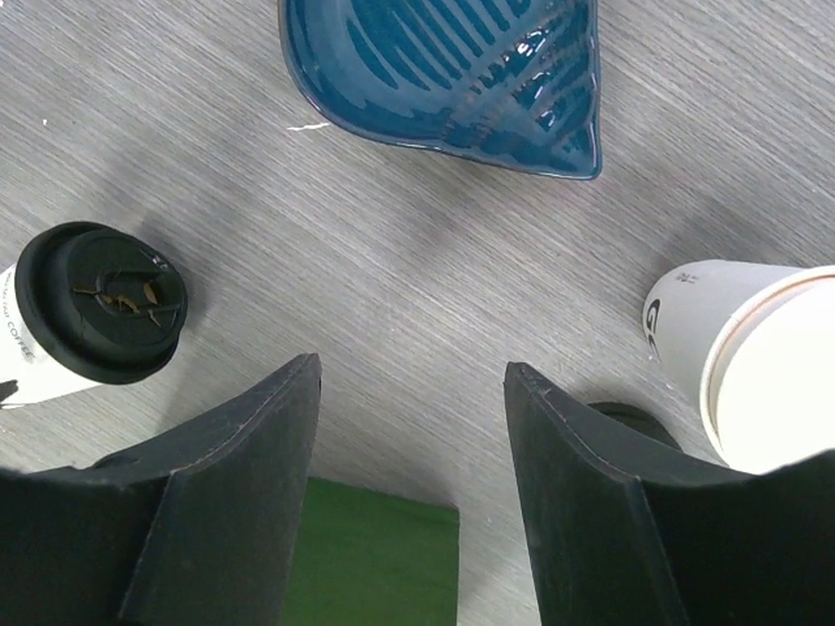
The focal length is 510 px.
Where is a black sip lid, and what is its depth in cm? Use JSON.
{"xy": [102, 300], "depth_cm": 24.9}
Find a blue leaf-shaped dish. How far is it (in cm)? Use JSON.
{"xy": [485, 81], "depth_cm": 25.4}
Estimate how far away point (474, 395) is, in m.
0.313
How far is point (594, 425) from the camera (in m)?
0.093
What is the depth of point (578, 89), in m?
0.243
